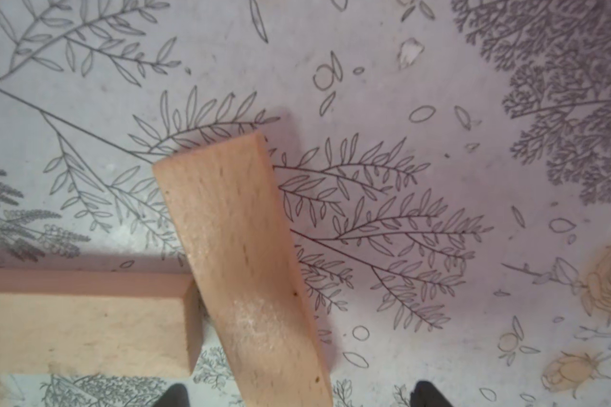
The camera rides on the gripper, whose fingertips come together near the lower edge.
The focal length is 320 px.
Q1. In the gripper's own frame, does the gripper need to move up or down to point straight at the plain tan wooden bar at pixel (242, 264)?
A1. Move the gripper up.

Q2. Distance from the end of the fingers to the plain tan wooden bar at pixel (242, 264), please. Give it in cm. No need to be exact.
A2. Close to 4 cm.

